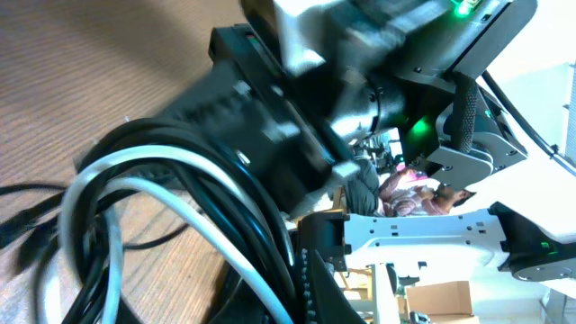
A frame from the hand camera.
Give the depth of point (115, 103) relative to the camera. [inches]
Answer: 12.1 in, roughly.
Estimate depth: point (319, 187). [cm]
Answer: Point (319, 187) sits about 13.5 cm away.
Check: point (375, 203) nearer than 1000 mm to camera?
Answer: no
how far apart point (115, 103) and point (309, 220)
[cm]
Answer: approx 27.9 cm
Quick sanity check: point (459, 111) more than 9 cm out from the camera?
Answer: yes
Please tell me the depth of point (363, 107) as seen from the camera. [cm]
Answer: About 17.1 cm from the camera.
